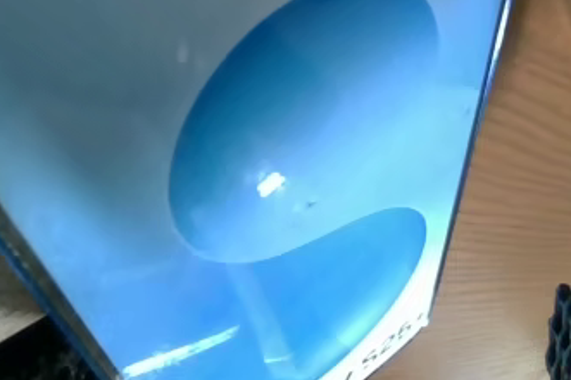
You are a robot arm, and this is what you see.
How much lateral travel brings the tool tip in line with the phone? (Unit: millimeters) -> 16 left
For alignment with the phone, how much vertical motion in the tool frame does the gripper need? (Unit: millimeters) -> 59 up
